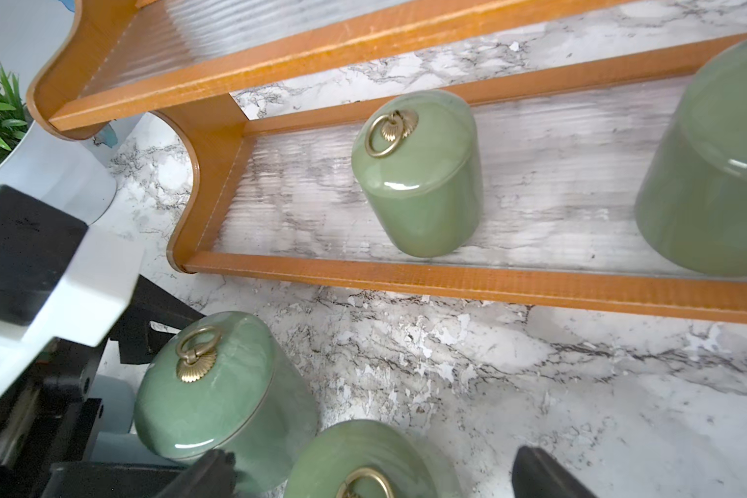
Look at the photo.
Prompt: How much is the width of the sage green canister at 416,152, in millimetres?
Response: 70 millimetres.

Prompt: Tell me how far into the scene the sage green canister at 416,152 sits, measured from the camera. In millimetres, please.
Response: 175 millimetres.

